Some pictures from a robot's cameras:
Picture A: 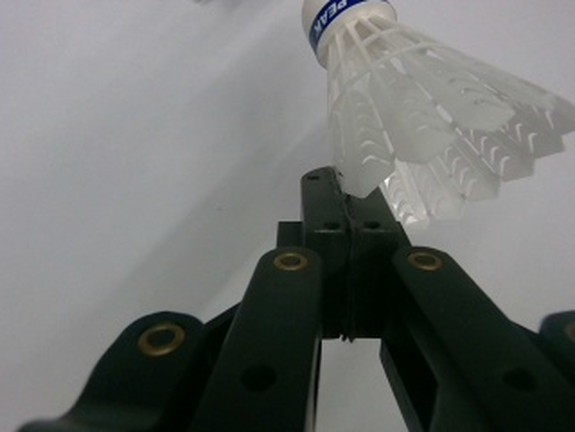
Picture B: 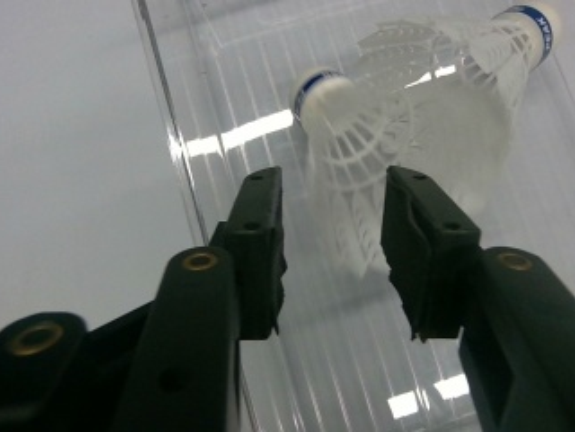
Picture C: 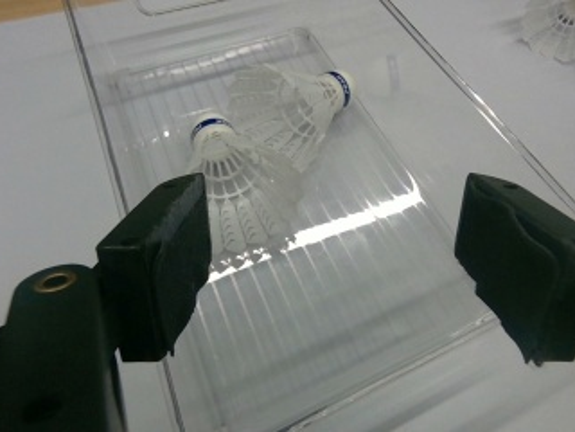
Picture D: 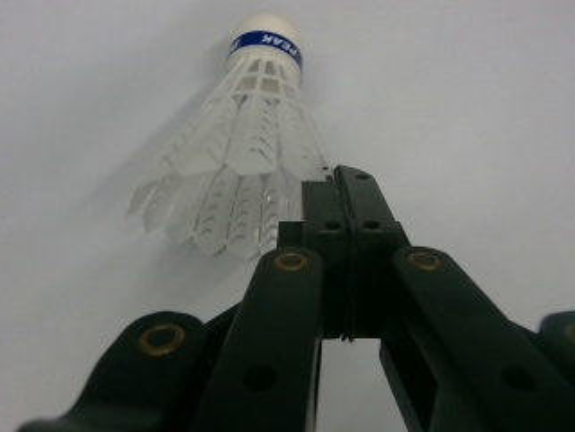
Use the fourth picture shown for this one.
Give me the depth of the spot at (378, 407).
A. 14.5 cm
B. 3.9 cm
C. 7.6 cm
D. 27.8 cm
A
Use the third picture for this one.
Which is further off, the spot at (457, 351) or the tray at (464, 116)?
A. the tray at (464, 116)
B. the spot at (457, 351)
A
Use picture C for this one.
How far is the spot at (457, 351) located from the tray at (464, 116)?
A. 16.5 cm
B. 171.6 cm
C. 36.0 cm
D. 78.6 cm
A
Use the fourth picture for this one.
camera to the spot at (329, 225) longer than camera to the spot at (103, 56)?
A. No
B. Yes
A
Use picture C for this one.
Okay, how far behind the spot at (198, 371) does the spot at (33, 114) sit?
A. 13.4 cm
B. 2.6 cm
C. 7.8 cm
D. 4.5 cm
C
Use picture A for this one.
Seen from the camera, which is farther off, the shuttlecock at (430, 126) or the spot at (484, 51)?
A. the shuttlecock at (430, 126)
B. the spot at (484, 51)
B
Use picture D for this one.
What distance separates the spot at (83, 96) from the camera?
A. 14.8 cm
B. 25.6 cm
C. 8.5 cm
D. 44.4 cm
A
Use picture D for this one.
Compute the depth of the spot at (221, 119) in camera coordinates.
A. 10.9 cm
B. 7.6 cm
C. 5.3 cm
A
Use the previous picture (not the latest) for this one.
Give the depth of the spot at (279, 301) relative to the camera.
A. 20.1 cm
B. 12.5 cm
A
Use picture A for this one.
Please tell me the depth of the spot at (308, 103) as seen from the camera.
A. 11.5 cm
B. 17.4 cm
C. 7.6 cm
B
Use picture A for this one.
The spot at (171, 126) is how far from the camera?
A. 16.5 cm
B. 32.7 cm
A
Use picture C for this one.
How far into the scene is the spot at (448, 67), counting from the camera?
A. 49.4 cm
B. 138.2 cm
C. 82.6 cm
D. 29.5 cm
D
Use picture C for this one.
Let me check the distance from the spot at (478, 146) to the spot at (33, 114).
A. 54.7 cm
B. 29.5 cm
B
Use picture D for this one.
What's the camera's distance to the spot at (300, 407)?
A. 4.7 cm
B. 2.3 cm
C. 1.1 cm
A
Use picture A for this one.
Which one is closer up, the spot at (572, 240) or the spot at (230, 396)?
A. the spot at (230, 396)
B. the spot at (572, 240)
A
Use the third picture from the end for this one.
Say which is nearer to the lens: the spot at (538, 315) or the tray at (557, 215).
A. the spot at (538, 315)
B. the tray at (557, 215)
A
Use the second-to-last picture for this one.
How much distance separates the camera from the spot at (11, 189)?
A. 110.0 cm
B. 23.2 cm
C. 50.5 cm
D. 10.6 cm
B
